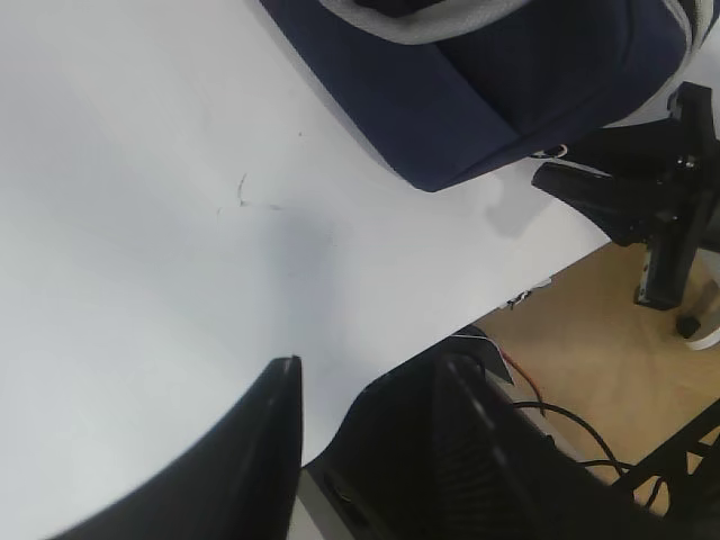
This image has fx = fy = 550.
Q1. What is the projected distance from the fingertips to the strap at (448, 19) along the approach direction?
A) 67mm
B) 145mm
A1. B

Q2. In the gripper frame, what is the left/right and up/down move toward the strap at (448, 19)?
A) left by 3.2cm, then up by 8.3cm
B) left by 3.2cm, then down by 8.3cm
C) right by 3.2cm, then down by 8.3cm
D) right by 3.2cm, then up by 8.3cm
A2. D

